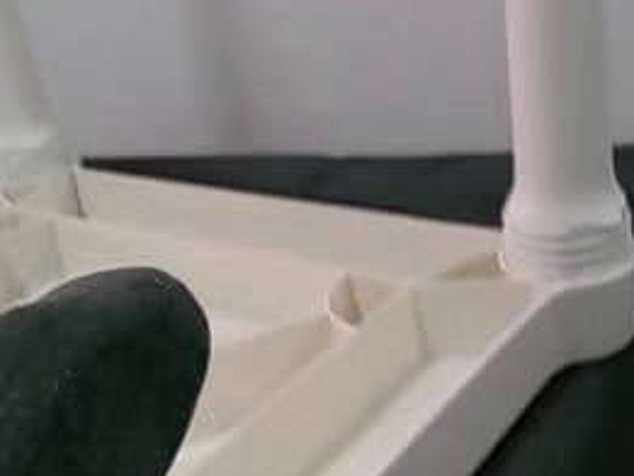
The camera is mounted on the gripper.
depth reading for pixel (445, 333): 38.0 cm
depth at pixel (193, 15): 66.3 cm
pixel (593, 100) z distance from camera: 37.9 cm
